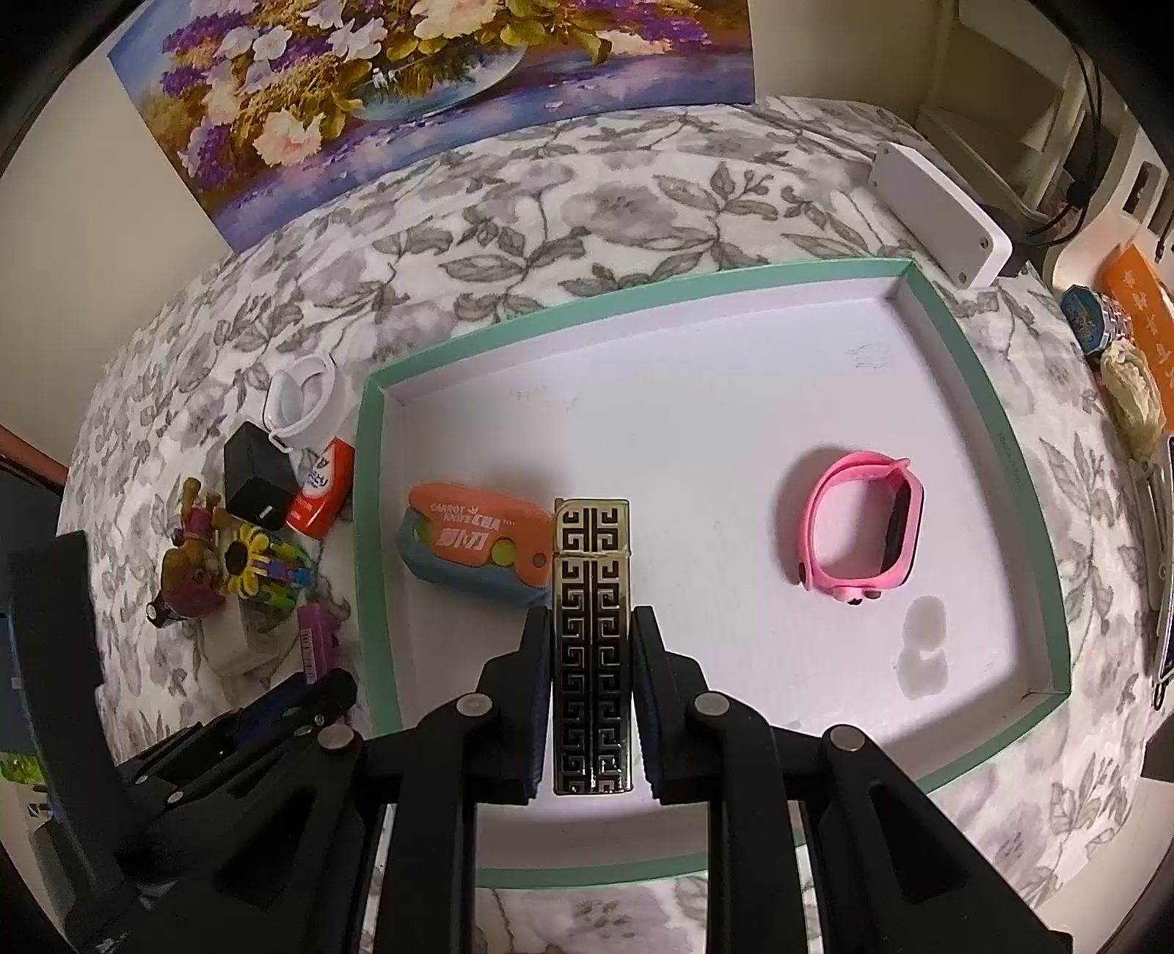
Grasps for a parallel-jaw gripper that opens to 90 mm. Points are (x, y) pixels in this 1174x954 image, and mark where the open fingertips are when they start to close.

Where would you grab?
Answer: [[808, 452], [897, 614]]

